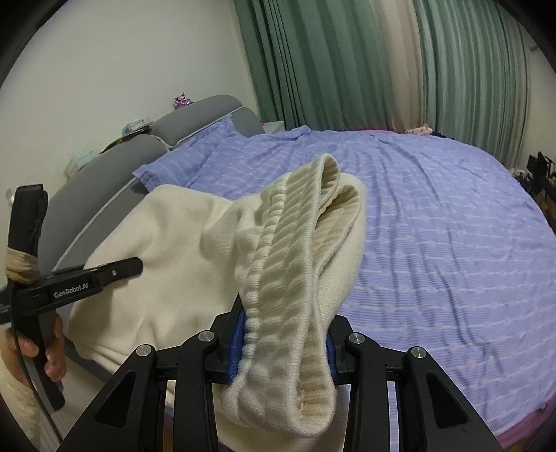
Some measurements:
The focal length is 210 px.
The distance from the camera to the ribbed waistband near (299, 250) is 9.0 cm.
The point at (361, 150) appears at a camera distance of 102.0 cm.
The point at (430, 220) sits 56.1 cm from the camera.
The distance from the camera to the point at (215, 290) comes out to 16.7 cm.
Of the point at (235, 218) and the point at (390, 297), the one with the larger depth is the point at (390, 297).
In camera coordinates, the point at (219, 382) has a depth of 6.5 cm.
